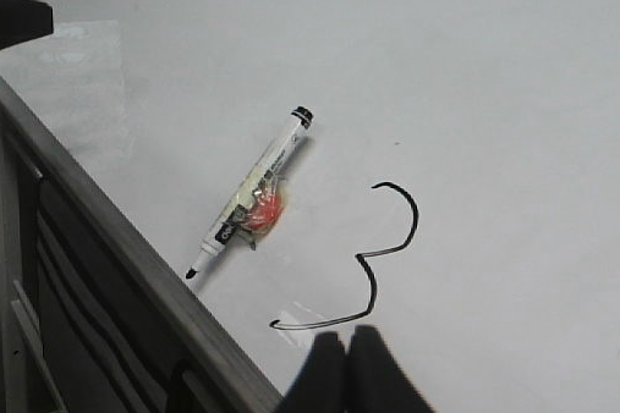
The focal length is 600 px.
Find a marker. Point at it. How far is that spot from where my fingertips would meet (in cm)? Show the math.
Where the fingertips would meet: pixel (353, 373), depth ≈ 11.7 cm
Marker: pixel (280, 149), depth ≈ 40.8 cm
Ahead = object depth - fingertip depth = 40.8 - 11.7 = 29.1 cm
Right of the fingertips ≈ -4.8 cm
Down from the fingertips ≈ -7.4 cm
Straight-line distance = √(ahead² + right² + down²) = √(29.1² + (-4.8)² + (-7.4)²) = 30.4 cm
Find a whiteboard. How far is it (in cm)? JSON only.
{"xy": [533, 80], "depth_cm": 37.0}
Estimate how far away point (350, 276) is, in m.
0.360
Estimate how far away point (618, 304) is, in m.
0.286
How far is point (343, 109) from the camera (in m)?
0.434
